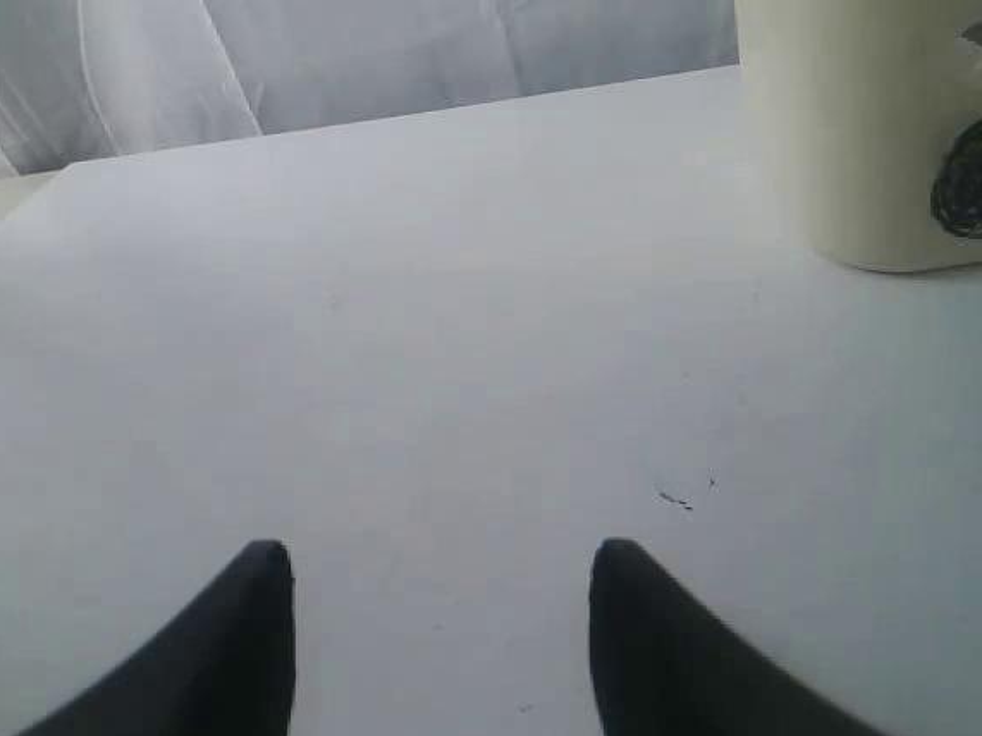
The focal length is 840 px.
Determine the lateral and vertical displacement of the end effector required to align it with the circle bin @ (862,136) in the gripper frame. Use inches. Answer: 7.1 inches to the right and 1.5 inches up should do it.
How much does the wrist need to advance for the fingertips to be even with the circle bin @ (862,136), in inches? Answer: It's 10.7 inches.
